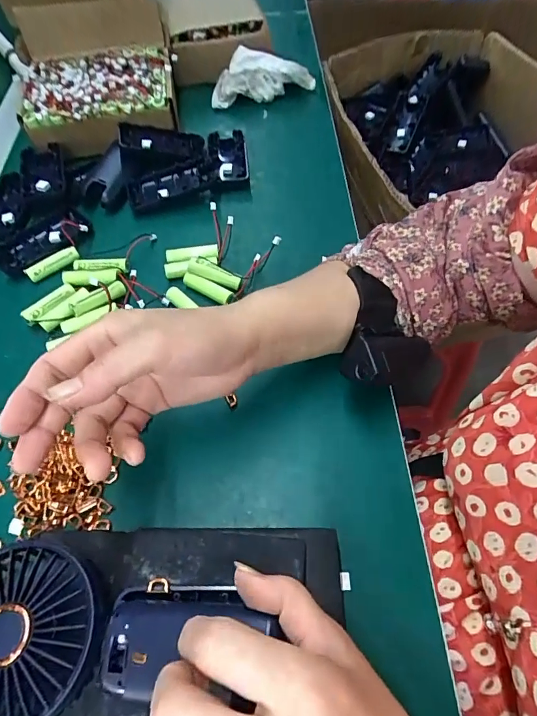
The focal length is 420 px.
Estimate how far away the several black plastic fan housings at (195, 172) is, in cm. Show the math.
Edges: (127, 187), (247, 155)
True size: about 13.2 cm
Size in the image = sqrt((247 - 127)^2 + (187 - 155)^2) = 124 px
Depth = focal length * true size / size in the image = 420 * 13.2 / 124 = 44.7 cm
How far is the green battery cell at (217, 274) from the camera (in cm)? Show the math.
Edges: (188, 262), (240, 284)
True size: about 5.3 cm
Size in the image = sqrt((240 - 188)^2 + (284 - 262)^2) = 56 px
Depth = focal length * true size / size in the image = 420 * 5.3 / 56 = 39.8 cm
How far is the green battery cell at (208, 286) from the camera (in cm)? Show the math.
Edges: (183, 276), (231, 301)
True size: about 5.0 cm
Size in the image = sqrt((231 - 183)^2 + (301 - 276)^2) = 54 px
Depth = focal length * true size / size in the image = 420 * 5.0 / 54 = 38.9 cm
